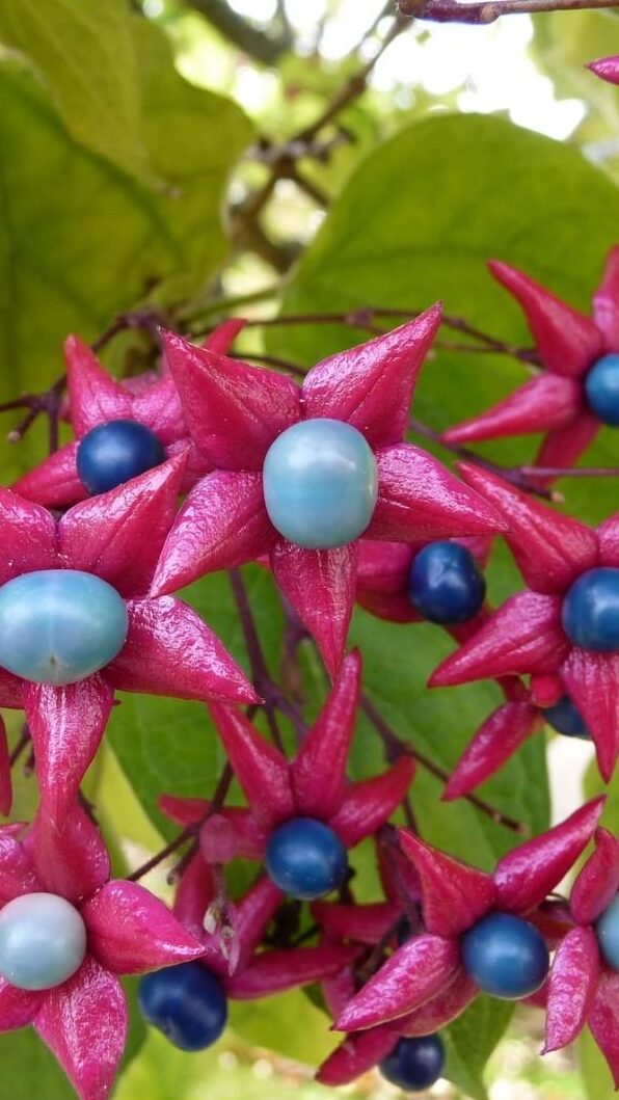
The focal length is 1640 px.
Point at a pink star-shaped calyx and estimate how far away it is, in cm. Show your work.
Location: (245, 445)
Opposite edges: (166, 543), (404, 431)
Apparent size = √((404 − 166)² + (543 − 431)²) = 263 px
Physical size ≈ 1.7 cm
Distance from the camera = focal length × physical size ÷ apparent size = 1640 × 1.7 ÷ 263 = 10.6 cm
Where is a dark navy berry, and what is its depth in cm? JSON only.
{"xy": [185, 1004], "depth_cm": 12.4}
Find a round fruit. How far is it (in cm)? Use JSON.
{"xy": [320, 483], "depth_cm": 10.1}
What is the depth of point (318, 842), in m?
0.12
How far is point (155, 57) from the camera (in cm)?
18.0
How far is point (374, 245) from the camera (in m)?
0.18
